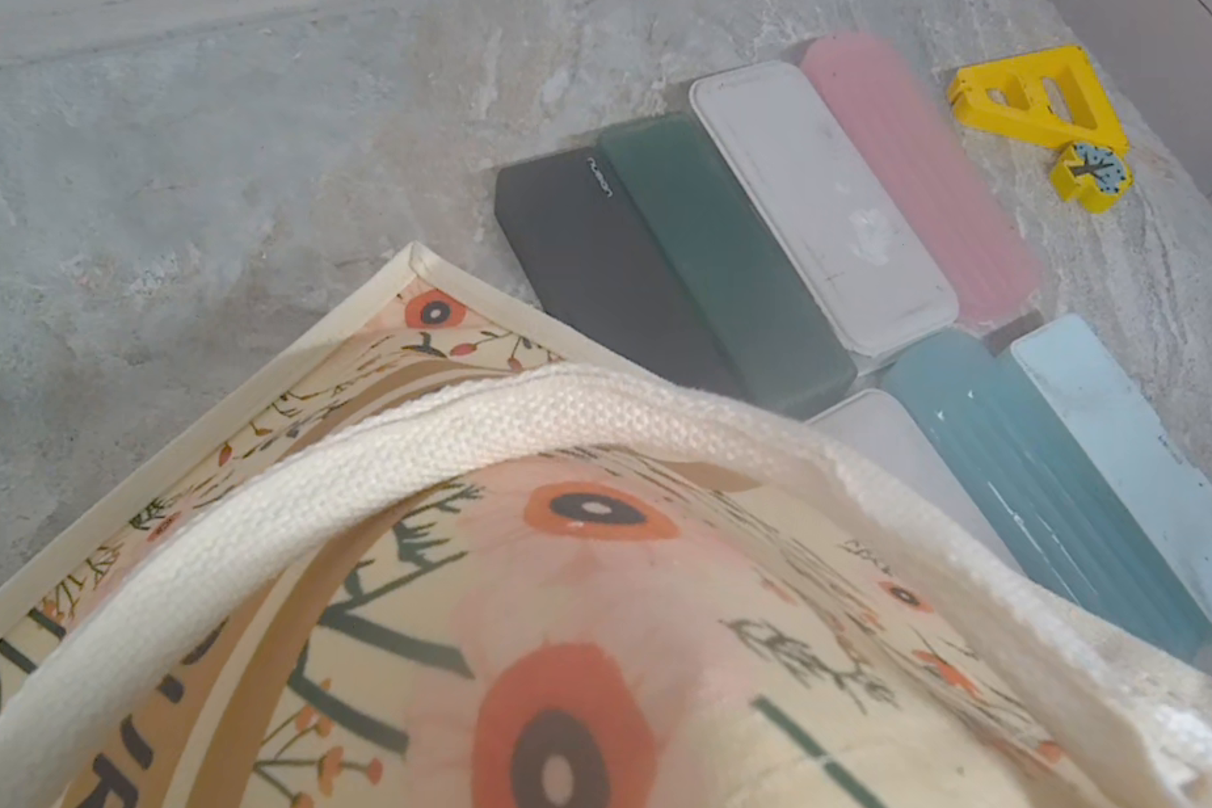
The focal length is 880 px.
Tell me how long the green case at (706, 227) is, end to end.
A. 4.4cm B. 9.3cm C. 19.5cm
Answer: C
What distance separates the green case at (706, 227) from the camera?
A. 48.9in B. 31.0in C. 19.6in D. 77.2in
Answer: C
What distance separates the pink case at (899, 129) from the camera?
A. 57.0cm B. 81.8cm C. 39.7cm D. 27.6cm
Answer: A
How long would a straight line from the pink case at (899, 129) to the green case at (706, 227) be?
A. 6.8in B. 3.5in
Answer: A
